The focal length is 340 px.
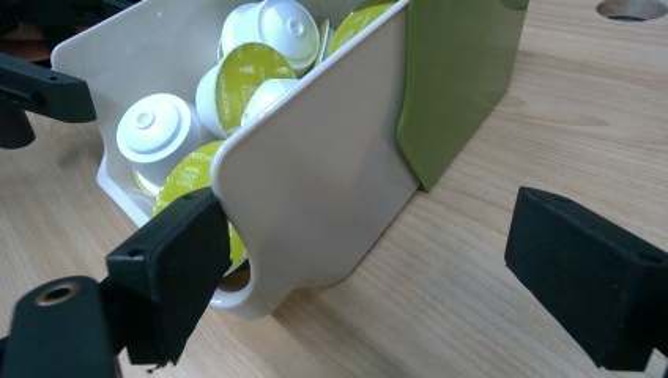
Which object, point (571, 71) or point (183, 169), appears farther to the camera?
point (571, 71)

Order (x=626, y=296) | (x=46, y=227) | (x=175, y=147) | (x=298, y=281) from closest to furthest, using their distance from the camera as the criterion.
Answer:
1. (x=626, y=296)
2. (x=298, y=281)
3. (x=175, y=147)
4. (x=46, y=227)

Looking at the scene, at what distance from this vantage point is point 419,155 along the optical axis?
168 mm

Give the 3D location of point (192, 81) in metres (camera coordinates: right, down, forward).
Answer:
(-0.082, -0.063, 0.200)

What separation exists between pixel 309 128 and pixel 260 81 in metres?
0.091

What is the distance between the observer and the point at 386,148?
0.494ft

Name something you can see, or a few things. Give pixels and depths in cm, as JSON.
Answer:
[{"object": "capsules", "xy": [152, 129], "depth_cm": 16.7}]

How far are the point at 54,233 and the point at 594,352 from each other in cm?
30.0

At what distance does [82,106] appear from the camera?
159mm

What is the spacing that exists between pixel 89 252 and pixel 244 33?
0.561 feet

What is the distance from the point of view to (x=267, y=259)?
0.106 m

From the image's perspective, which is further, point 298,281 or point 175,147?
point 175,147

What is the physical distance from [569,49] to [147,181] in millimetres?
325

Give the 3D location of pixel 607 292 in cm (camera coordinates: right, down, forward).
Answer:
(5.2, 2.0, 6.5)

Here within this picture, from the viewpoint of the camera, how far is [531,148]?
21.3 centimetres

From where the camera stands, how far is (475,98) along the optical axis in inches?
7.85

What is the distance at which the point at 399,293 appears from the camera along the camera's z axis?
0.167 metres

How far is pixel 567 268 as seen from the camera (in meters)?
0.074
